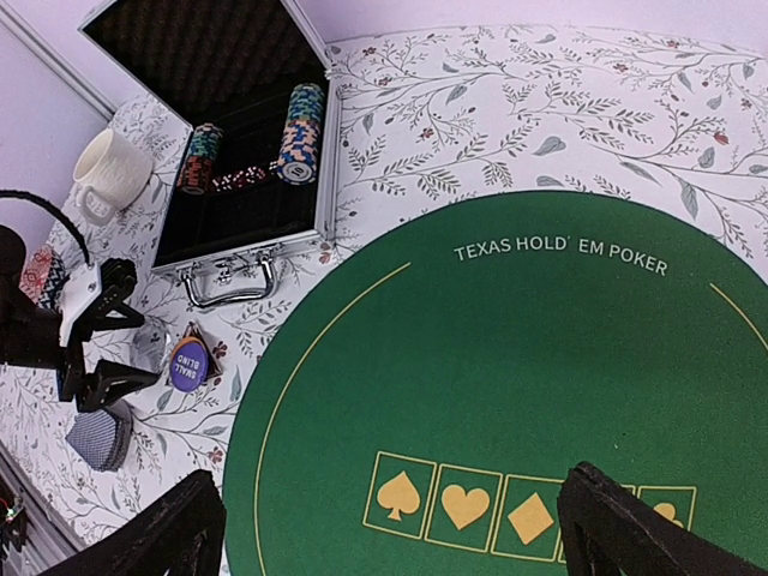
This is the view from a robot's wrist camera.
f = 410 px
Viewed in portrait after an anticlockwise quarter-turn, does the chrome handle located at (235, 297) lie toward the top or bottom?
bottom
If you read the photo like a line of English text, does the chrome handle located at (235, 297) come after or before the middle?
before
